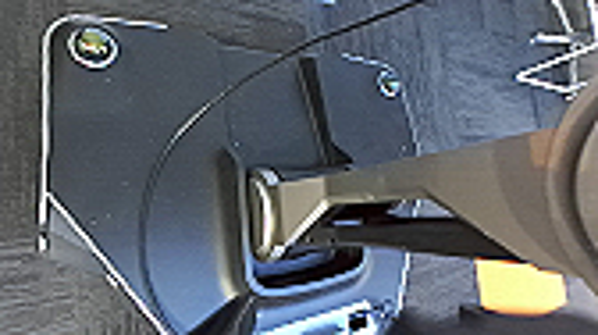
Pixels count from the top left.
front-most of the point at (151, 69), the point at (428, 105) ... the point at (151, 69)
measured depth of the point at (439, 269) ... 1092 millimeters
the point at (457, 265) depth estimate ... 1139 millimeters
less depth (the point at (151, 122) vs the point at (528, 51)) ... the point at (151, 122)
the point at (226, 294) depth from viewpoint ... 453 millimeters
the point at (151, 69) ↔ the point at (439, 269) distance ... 1055 millimeters
